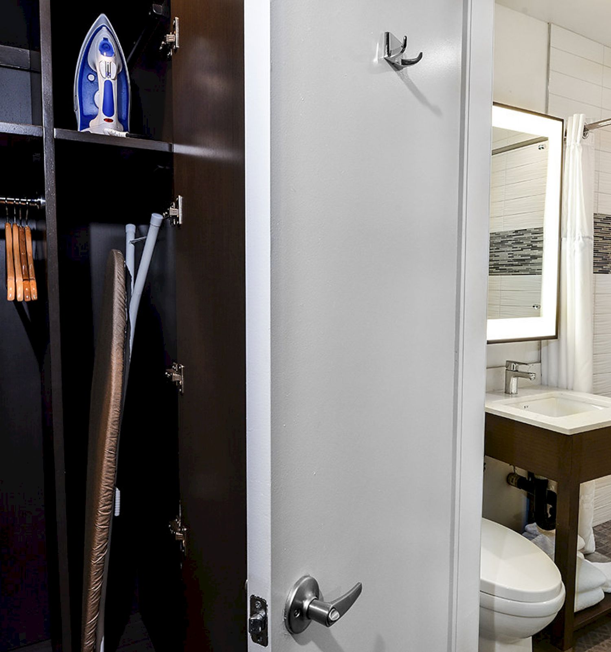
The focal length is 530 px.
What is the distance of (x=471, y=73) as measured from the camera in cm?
98

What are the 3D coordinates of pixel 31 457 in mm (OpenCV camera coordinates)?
(-904, 432, 1762)

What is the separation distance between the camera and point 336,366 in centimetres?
74

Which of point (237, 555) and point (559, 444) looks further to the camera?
point (559, 444)

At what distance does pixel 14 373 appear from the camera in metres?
1.73

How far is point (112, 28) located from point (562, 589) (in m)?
2.07

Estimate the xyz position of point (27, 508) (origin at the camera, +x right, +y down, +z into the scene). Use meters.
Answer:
(-0.92, 0.60, 1.76)

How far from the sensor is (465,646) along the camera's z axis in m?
1.07

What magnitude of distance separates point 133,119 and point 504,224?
1.59 meters

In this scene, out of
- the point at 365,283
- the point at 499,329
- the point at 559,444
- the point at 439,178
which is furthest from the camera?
the point at 499,329

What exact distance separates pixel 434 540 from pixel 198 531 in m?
0.57

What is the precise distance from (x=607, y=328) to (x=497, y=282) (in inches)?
30.7

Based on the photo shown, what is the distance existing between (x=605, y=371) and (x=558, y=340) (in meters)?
0.51

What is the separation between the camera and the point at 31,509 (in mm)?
1764

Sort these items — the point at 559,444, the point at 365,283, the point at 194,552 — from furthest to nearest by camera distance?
the point at 559,444 > the point at 194,552 > the point at 365,283

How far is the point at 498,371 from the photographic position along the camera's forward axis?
234cm

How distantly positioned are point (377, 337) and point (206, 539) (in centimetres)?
69

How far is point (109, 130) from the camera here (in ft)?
4.64

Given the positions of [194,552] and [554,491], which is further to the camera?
[554,491]

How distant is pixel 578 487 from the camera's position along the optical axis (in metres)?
1.82

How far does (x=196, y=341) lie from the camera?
1.22 metres

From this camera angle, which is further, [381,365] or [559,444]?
[559,444]

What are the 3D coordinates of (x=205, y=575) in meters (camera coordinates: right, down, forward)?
(-0.23, 0.57, 1.21)
